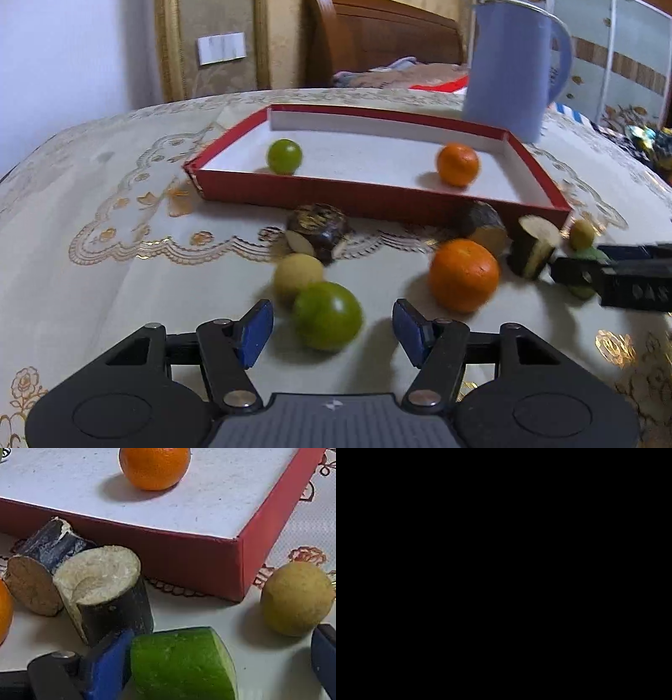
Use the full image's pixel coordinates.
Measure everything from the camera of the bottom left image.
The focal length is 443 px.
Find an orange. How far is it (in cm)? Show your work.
Location: (154, 456)
Edge pixels: (118, 457), (190, 457)
Size in pixels = 190 − 118 = 72 px
True size ≈ 4.3 cm
Distance from the camera = focal length × true size / size in pixels = 443 × 4.3 / 72 = 26.5 cm
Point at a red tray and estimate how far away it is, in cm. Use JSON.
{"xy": [277, 507], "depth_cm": 20.9}
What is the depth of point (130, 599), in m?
0.160
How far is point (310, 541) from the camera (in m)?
0.221
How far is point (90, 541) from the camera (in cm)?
20.0
